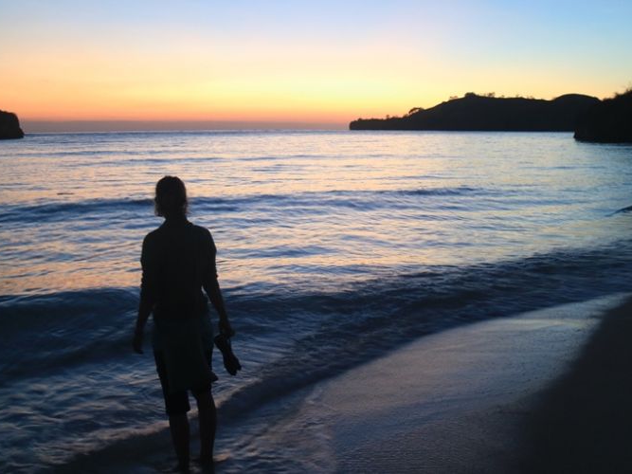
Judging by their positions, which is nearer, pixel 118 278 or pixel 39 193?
pixel 118 278

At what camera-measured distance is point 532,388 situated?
16.4ft

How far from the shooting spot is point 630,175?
1294 inches

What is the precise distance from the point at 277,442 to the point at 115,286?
6012mm

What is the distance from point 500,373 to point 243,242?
967 cm

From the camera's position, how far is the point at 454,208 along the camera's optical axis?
69.4 ft

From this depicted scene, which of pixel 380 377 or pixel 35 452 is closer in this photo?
pixel 35 452

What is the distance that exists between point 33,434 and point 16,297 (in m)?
4.74

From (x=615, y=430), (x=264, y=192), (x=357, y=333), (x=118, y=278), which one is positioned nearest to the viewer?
(x=615, y=430)

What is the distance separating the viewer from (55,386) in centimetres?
565

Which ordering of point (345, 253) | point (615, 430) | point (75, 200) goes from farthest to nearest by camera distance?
point (75, 200), point (345, 253), point (615, 430)

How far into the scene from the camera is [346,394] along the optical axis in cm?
518

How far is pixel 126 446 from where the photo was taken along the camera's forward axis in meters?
4.36

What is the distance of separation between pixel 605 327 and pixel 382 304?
9.77 ft

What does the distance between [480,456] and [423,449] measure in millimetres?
394

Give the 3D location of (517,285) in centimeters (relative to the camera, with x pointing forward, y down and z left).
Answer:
(935, 81, -335)

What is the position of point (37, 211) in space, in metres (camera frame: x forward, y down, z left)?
(18.92, -0.83, 9.18)

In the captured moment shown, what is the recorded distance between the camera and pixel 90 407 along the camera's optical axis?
5.12m

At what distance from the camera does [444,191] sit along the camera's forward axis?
88.3 feet

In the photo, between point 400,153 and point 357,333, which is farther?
point 400,153

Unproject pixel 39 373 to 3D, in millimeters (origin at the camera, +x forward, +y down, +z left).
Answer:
(6023, 1437, 2902)

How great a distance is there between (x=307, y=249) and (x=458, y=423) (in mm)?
8748

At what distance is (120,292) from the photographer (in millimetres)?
9090
